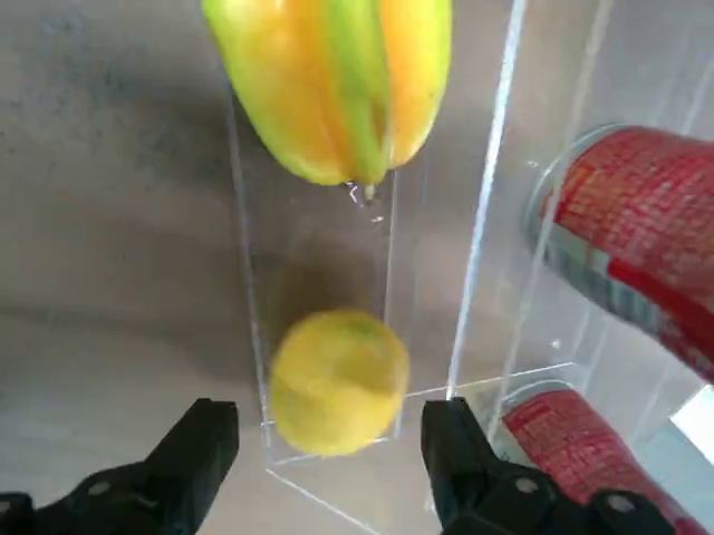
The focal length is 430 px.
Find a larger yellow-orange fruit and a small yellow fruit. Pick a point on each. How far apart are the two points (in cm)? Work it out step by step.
Larger yellow-orange fruit: pixel (336, 78), depth ~ 11.8 cm
Small yellow fruit: pixel (337, 382), depth ~ 18.1 cm
Gap in the image plane ~ 10.0 cm
Depth gap = 18.1 - 11.8 = 6.3 cm
Straight-line distance = sqrt(gap in the image plane**2 + depth gap**2) = sqrt(10.0**2 + 6.3**2) = 11.8 cm
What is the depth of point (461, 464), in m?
0.103
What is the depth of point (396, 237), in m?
0.221
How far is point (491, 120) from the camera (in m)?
0.205
